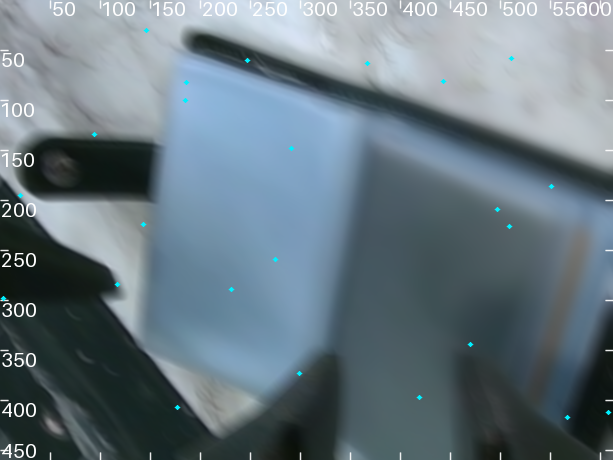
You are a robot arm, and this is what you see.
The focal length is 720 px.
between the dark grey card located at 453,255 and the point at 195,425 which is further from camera The point at 195,425
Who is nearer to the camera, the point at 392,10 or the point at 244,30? The point at 392,10
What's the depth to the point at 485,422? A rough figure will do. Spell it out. Ten centimetres
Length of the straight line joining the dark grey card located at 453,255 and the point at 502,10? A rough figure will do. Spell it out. Six centimetres
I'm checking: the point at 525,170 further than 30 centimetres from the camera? No
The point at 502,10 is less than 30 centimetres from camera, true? Yes
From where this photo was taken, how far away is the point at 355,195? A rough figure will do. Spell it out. Nineteen centimetres
